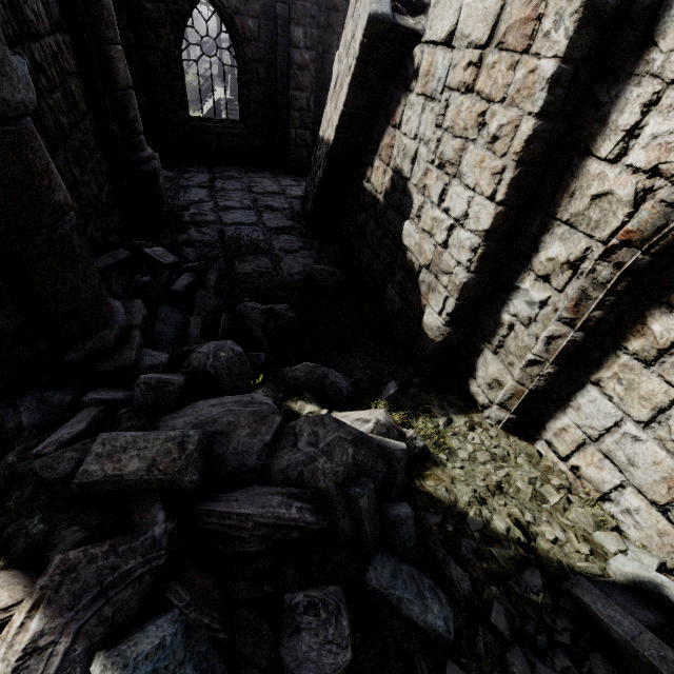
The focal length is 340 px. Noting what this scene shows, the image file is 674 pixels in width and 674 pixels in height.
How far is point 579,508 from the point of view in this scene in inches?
118

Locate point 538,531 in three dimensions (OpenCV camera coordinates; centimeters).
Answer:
(165, 159, 276)

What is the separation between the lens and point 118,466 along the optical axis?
6.35 feet

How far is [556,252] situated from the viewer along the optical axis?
9.24 ft

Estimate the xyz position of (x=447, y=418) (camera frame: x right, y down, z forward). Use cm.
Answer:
(123, 91, 377)

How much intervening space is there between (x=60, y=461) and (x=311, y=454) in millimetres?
1545

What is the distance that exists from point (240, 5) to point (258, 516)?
39.9 feet

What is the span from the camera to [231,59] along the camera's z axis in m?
21.5

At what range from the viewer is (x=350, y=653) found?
1522 mm

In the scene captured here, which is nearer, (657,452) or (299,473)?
(299,473)

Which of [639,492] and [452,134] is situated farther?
[452,134]

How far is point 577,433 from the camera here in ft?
10.2

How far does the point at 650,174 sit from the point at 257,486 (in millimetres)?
3212

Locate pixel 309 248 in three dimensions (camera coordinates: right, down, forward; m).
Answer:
(-0.62, -1.98, 7.48)

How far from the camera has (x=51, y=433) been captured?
244cm

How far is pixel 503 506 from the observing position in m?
2.90

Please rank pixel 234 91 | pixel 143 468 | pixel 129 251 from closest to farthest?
1. pixel 143 468
2. pixel 129 251
3. pixel 234 91

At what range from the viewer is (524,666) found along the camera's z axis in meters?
1.98

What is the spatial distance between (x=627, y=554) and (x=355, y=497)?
230 cm

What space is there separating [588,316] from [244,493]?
286 cm

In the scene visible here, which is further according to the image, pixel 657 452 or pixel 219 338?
pixel 219 338

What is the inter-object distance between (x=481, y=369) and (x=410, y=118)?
3.41 m

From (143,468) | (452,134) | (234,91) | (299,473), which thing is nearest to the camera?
(143,468)
